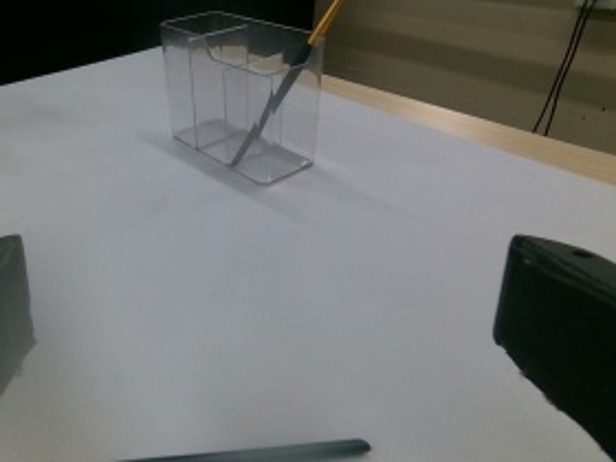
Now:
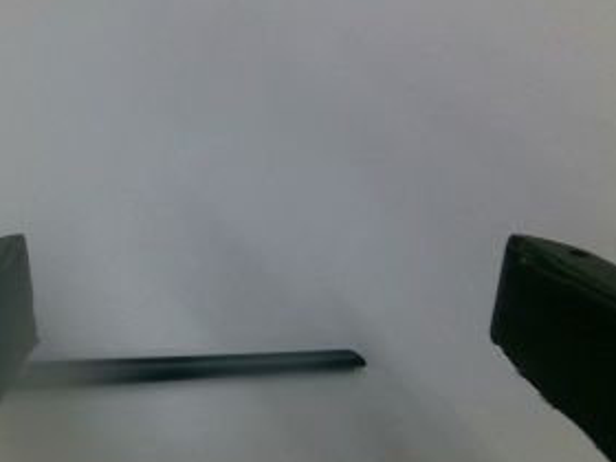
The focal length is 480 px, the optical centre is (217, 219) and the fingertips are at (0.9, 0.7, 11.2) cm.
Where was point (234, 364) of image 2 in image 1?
[244, 456]
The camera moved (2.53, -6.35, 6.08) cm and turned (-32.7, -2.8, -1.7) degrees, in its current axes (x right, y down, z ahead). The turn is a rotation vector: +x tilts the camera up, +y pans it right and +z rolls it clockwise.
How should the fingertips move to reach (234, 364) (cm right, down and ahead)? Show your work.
Match in image 1: (244, 456)
Lens distortion: small
Without the rotation = (244, 456) rotated by (32.7, 2.8, 1.7) degrees = (262, 166)
Shift in y = 166 - 364 = -198 px
Pixels from centre = 166 - 219 = -53 px
Depth = (focal length * move down - pixels from centre * move ahead) / shift = (480 * (-6.35) - (-53) * 6.08) / (-198) = (-3048 - (-322.24)) / (-198) = -2725.76 / (-198) = 13.8 cm
Right of the camera = (x - centre x) * depth / focal length = (234 - 217) * 13.8 / 480 = 0.5 cm
Down from the camera = (y - centre y) * depth / focal length = (364 - 219) * 13.8 / 480 = 4.2 cm
From the fingertips = (right, down, depth) - fingertips = (0.5, 4.2, 13.8) - (0.9, 0.7, 11.2) = (-0.4, 3.5, 2.6) cm
Between the fingers? no
